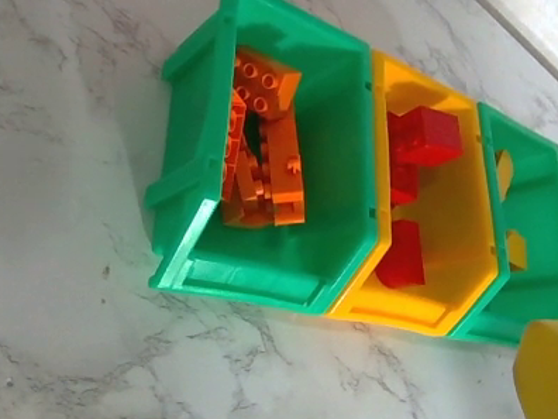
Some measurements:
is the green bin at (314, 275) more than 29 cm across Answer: no
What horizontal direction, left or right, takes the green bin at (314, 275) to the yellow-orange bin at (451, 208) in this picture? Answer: right
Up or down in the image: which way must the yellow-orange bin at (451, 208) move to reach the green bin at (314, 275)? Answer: down
